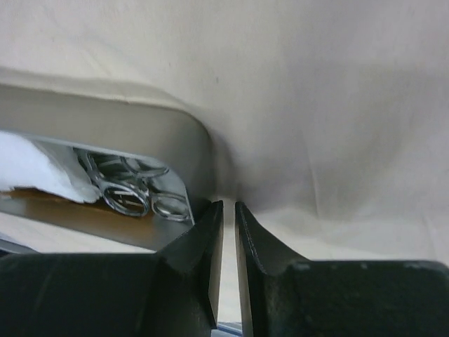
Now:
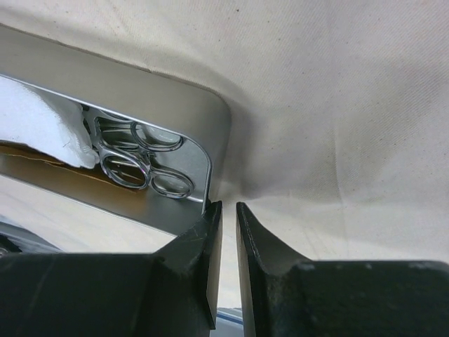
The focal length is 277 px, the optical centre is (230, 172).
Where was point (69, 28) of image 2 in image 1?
[60, 80]
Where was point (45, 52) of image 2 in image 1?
[40, 104]
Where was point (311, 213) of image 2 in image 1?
[302, 228]
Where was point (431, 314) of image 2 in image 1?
on the gripper
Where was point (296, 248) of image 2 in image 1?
on the gripper
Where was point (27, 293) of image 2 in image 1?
on the gripper
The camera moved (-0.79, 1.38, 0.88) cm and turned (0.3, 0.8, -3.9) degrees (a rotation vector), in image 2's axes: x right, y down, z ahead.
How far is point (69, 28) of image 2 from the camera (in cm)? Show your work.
In image 1: (60, 80)
Lens distortion: small
Corrected for the turn = (60, 80) rotated by (-0.3, -0.8, 3.9) degrees = (62, 69)
Disparity in y = 69 − 28 = 41 px
Pixels from centre = 69 − 172 = -103 px
Depth = (focal length × move down − pixels from centre × move ahead) ÷ disparity = (277 × 1.38 − (-103) × 0.88) ÷ 41 = (382.26 − (-90.64)) ÷ 41 = 472.9 ÷ 41 = 11.5 cm
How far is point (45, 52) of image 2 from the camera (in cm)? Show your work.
In image 1: (40, 104)
Lens distortion: small
Corrected for the turn = (40, 104) rotated by (-0.3, -0.8, 3.9) degrees = (40, 92)
Disparity in y = 92 − 52 = 40 px
Pixels from centre = 92 − 172 = -80 px
Depth = (focal length × move down − pixels from centre × move ahead) ÷ disparity = (277 × 1.38 − (-80) × 0.88) ÷ 40 = (382.26 − (-70.4)) ÷ 40 = 452.66 ÷ 40 = 11.3 cm
